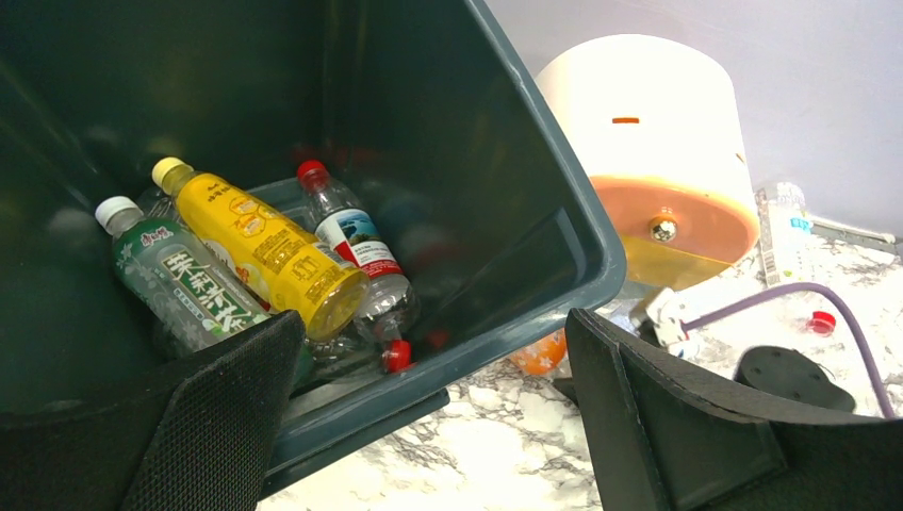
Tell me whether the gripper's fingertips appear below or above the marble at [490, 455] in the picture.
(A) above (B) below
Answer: (A)
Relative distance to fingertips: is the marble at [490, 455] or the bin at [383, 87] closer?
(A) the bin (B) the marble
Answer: (A)
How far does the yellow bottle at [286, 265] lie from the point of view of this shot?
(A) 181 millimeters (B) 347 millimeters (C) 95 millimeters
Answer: (B)
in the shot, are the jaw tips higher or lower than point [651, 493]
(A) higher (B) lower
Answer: (A)
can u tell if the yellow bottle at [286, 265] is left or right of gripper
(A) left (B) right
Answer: (A)
